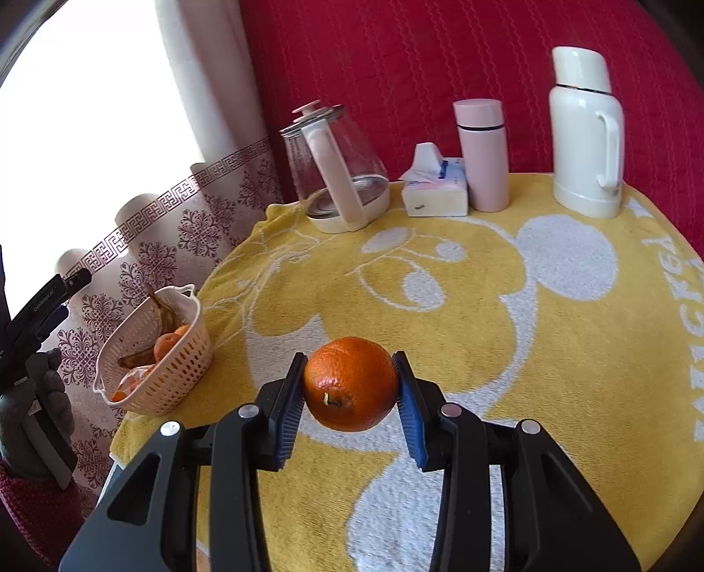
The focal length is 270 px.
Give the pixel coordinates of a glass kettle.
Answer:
[337, 172]

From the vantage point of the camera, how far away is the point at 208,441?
0.220 feet

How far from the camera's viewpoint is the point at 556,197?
1.028ft

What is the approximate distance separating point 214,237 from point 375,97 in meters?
0.599

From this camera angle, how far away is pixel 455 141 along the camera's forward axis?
2.023ft

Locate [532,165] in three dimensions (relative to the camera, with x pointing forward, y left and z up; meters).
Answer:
(0.548, -0.487, 0.332)

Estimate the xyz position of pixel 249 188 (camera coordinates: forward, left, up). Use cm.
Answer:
(76.3, 31.2, 31.5)

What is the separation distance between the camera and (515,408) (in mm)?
152

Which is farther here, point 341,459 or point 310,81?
point 310,81

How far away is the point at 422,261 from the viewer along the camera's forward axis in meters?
0.291

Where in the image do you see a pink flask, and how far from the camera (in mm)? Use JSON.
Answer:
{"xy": [482, 154], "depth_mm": 289}

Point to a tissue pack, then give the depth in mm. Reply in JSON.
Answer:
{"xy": [436, 187], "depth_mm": 342}

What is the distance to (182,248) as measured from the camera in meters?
0.616

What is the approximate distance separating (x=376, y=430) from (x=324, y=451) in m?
0.042

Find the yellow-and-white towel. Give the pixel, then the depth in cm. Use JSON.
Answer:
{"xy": [506, 317], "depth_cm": 21.0}

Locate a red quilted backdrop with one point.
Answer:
(418, 53)

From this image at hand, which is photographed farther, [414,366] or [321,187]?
[321,187]

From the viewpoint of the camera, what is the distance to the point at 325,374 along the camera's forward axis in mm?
96

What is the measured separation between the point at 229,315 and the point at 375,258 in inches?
8.26

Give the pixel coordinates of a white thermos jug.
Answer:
[585, 132]

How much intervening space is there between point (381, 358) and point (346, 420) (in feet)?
0.089

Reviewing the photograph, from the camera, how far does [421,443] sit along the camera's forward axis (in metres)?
0.068

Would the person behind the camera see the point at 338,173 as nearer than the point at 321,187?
Yes
